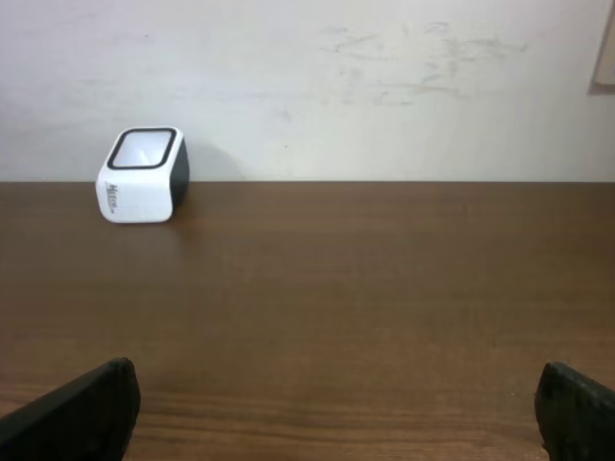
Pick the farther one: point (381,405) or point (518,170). As for point (381,405) and point (518,170), the farther away is point (518,170).
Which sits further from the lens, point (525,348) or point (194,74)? Comparing point (194,74) with point (525,348), the object at greater depth is point (194,74).
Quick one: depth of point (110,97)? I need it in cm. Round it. Point (110,97) sits 61 centimeters from the camera.
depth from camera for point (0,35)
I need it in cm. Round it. From the viewpoint of this photo, point (0,35) is 58 centimeters away.
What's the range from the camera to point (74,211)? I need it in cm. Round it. In camera coordinates, point (74,211) has a depth of 58 centimeters.
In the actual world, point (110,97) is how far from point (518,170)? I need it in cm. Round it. The estimated distance from point (518,170) to point (110,97) is 60 centimeters.
